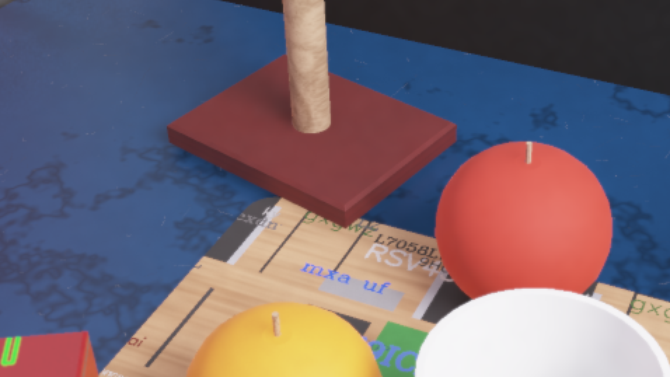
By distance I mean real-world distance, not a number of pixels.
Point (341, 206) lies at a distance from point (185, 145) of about 11.1 cm.
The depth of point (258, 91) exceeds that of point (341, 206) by 8.7 cm.
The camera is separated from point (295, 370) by 40.6 cm.
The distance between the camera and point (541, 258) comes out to 47.5 cm.
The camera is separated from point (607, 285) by 53.4 cm.
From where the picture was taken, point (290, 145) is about 61.2 cm away.
